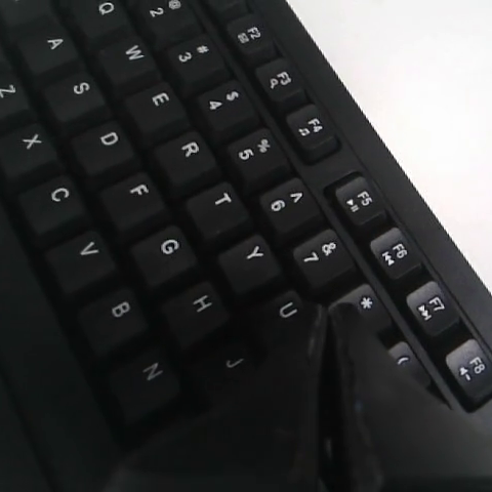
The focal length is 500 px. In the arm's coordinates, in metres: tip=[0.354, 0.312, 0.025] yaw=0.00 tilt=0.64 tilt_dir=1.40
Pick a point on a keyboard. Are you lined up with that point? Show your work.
Keyboard: pixel (197, 185)
Going straight down, the gripper lands at: (317, 366)
Offset right in the image ≈ -0.036 m
Offset up in the image ≈ 0.051 m
Image right, in the arm's axes = (cos(yaw), sin(yaw)) = (cos(0.00), sin(0.00)) = (1.000, 0.000)
Image up, in the arm's axes = (-sin(yaw), cos(yaw)) = (0.000, 1.000)
Move = offset right · image right + offset up · image up = -0.036 · (1.000, 0.000) + 0.051 · (0.000, 1.000) = (-0.036, 0.051) m
New position = tip + move = (0.354, 0.312) + (-0.036, 0.051) = (0.318, 0.363) m
Distance to move = √((-0.036)² + 0.051²) = 0.062 m
Lined up (within 0.02 m)? 0.062 ≥ 0.02, so no
